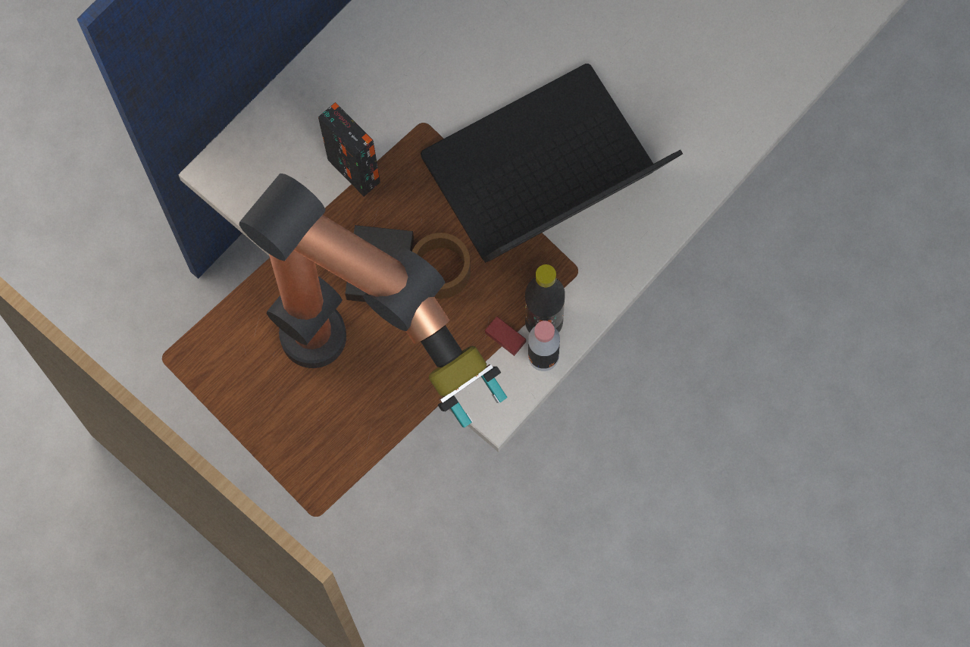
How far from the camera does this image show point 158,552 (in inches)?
156.61

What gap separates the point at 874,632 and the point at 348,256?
58.42 inches

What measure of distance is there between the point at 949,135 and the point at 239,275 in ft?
4.56

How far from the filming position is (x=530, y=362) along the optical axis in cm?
338.3

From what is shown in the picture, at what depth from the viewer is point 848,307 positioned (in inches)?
161.34

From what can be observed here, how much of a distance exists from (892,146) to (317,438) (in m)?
1.43

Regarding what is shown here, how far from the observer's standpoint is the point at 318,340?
10.944 ft

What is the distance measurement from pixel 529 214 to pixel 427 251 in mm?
173

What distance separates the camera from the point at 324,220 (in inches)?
113.64

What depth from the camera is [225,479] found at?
2.97 m

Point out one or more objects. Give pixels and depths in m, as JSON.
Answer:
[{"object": "laptop", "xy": [538, 162], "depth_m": 3.481}, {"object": "block", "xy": [505, 336], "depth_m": 3.389}]

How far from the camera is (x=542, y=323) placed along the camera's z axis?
10.722ft

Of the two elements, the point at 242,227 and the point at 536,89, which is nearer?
the point at 242,227

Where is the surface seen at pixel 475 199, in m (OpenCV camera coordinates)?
(-0.015, -0.197, 3.462)

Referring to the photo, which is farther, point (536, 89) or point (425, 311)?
point (536, 89)

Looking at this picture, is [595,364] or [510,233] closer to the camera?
[510,233]

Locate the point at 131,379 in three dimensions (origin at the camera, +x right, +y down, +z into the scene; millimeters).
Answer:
(-662, 106, 4076)

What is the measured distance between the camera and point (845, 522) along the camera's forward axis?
13.045 ft
